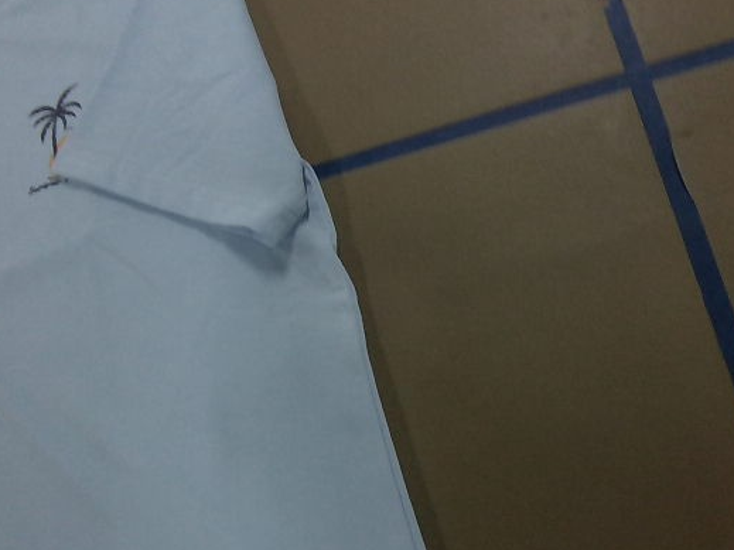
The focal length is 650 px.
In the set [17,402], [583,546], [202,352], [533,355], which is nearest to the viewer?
[583,546]

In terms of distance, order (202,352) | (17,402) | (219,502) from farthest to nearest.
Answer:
(17,402), (202,352), (219,502)

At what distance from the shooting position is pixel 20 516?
34.5 cm

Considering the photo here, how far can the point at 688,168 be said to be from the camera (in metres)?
0.30

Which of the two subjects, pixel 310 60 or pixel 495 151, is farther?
pixel 310 60

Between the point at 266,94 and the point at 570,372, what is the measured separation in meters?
0.23

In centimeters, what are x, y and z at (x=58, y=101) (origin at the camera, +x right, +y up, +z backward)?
(-20.0, 11.3, -43.3)

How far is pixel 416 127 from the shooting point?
347 mm

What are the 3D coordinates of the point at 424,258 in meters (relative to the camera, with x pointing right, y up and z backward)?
(0.029, 0.008, -0.323)

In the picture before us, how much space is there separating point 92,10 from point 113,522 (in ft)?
1.09

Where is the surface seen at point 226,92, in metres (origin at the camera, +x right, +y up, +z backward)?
(-0.082, 0.107, -0.389)

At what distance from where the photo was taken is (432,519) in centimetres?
28.5

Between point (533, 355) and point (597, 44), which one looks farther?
point (597, 44)

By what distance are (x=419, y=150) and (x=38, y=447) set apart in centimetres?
25.6

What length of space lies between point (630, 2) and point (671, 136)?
0.262 ft

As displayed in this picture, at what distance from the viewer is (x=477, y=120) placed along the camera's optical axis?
13.28 inches

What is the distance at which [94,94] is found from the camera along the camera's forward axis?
1.395 feet

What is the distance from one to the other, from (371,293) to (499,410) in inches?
3.35

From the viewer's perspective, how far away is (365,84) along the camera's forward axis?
1.199 ft

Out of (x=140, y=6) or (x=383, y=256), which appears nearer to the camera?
(x=383, y=256)

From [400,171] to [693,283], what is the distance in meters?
0.15

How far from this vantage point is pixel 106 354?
0.36m

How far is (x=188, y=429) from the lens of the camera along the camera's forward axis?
0.33m
